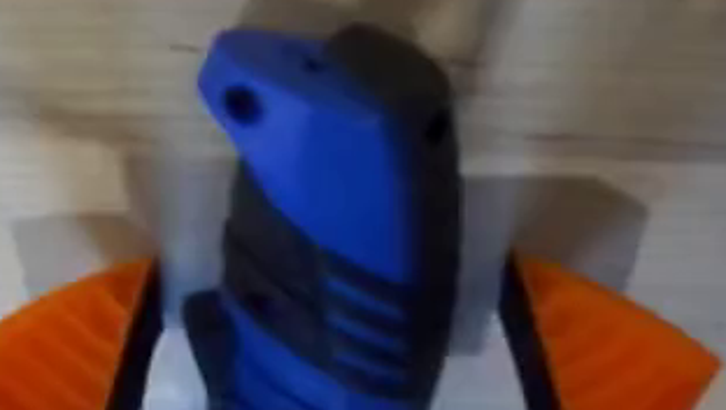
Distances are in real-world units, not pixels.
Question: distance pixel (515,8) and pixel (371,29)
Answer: around 3.0 cm

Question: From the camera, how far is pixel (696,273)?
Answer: around 20.8 cm

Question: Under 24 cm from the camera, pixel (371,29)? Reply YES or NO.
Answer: YES

